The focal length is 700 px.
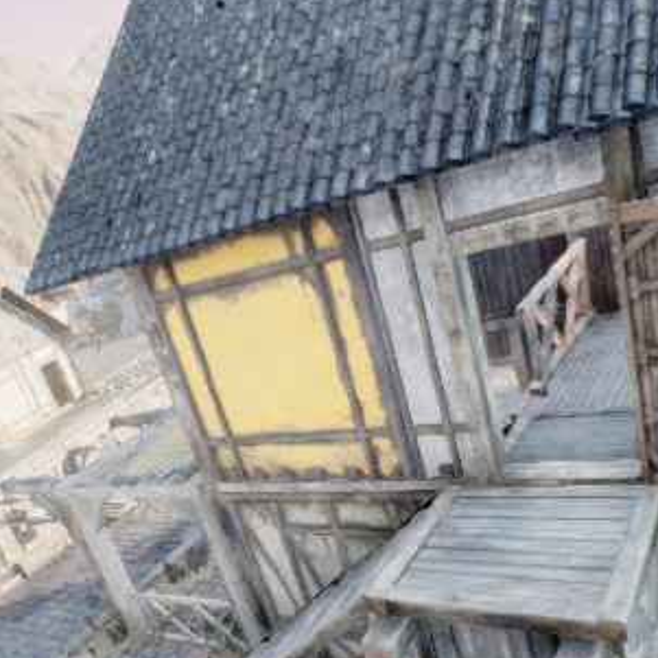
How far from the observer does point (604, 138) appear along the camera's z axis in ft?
17.3

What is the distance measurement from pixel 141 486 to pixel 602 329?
22.3 ft

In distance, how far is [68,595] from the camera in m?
13.1

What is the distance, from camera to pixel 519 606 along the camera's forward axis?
4.61m

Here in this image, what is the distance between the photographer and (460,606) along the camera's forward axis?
4.77 metres

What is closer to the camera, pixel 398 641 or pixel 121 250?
pixel 398 641

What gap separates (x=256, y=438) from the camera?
7765 millimetres

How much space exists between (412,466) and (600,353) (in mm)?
3731

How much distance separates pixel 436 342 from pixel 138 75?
5.04 meters

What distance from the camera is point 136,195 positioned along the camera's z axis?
295 inches

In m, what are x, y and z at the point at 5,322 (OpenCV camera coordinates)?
(-13.33, -0.13, 28.53)

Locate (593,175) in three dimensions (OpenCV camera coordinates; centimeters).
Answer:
(184, -100, 542)

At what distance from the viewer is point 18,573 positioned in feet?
47.2

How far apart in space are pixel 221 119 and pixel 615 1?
3.58 meters

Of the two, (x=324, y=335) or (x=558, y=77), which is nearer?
(x=558, y=77)

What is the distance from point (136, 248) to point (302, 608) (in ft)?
15.1

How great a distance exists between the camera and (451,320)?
618 centimetres

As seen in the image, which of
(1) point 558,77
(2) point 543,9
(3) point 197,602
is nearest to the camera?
(1) point 558,77

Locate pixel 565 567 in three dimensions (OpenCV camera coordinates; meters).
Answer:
(1.71, 1.74, 4.95)

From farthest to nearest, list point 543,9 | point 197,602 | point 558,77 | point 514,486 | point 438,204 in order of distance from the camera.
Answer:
point 197,602, point 514,486, point 438,204, point 543,9, point 558,77

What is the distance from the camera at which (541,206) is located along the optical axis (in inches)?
221

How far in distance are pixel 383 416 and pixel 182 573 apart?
292 inches
